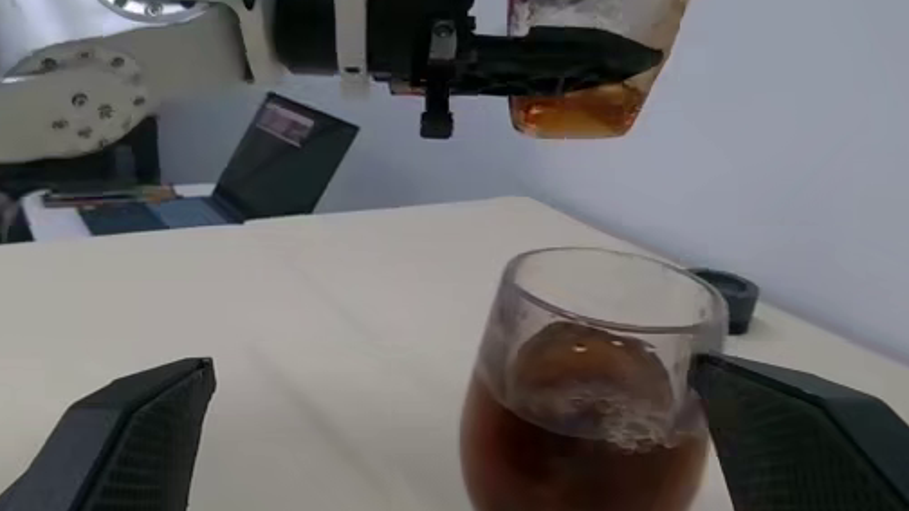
Q1. Need the small amber residue's length.
A1. 4.8 centimeters

